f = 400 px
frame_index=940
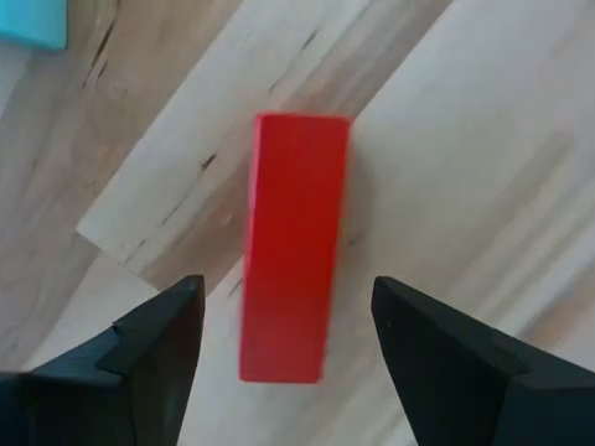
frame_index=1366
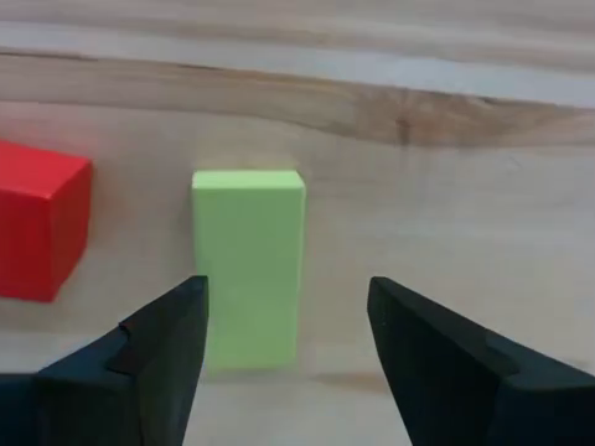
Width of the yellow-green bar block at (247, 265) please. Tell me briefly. The span of the yellow-green bar block at (247, 265) from edge to edge is 1.2 in.
